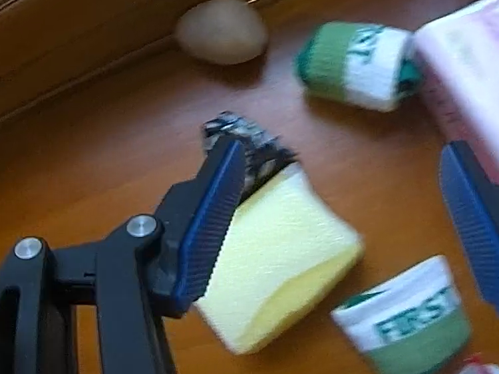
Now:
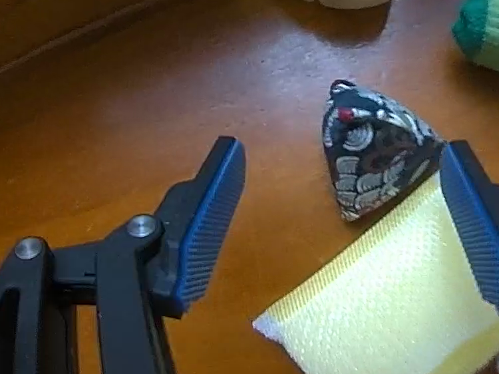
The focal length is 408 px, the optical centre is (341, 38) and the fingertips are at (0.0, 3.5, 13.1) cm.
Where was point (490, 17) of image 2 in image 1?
[309, 63]
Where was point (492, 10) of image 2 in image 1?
[311, 58]
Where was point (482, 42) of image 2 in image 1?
[307, 80]
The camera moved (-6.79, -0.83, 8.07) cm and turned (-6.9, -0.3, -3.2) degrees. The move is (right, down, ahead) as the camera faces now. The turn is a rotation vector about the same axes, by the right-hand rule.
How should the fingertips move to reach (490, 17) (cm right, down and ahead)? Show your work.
In image 1: (309, 63)
Lens distortion: small
With the camera's turn undone = (309, 63) rotated by (6.9, 0.3, 3.2) degrees = (311, 12)
Parallax in x = 311 - 490 = -179 px
Pixels from centre = 311 - 341 = -30 px
Depth = (focal length * move right - pixels from centre * move ahead) / parallax = (408 * (-6.79) - (-30) * 8.07) / (-179) = (-2770.32 - (-242.1)) / (-179) = -2528.22 / (-179) = 14.1 cm
Right of the camera ≈ 5.4 cm
Down from the camera ≈ -0.8 cm
From the fingertips = (right, down, depth) - fingertips = (5.4, -0.8, 14.1) - (0.0, 3.5, 13.1) = (5.4, -4.3, 1.0) cm
Between the fingers? no
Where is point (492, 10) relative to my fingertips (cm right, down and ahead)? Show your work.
In image 1: (311, 58)
Lens distortion: small
With the camera's turn undone = (311, 58) rotated by (6.9, 0.3, 3.2) degrees = (313, 7)
Parallax in x = 313 - 492 = -179 px
Pixels from centre = 313 - 341 = -28 px
Depth = (focal length * move right - pixels from centre * move ahead) / parallax = (408 * (-6.79) - (-28) * 8.07) / (-179) = (-2770.32 - (-225.96)) / (-179) = -2544.36 / (-179) = 14.2 cm
Right of the camera ≈ 5.5 cm
Down from the camera ≈ -1.0 cm
From the fingertips = (right, down, depth) - fingertips = (5.5, -1.0, 14.2) - (0.0, 3.5, 13.1) = (5.5, -4.5, 1.1) cm
Between the fingers? no
